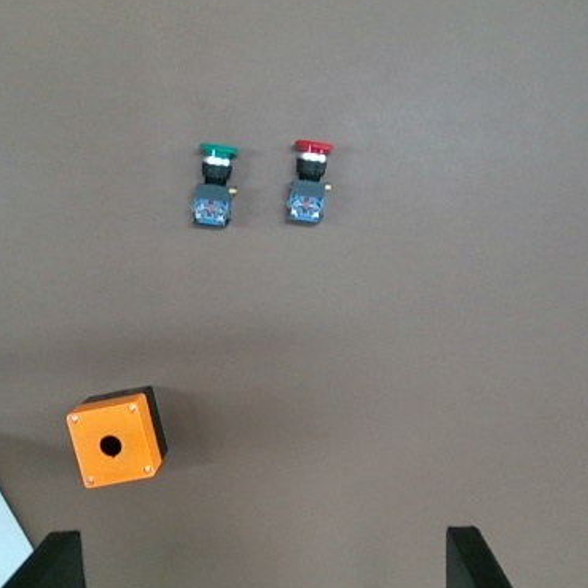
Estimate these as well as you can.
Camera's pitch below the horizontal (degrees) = 82
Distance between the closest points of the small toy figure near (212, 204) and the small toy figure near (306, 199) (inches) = 2.0
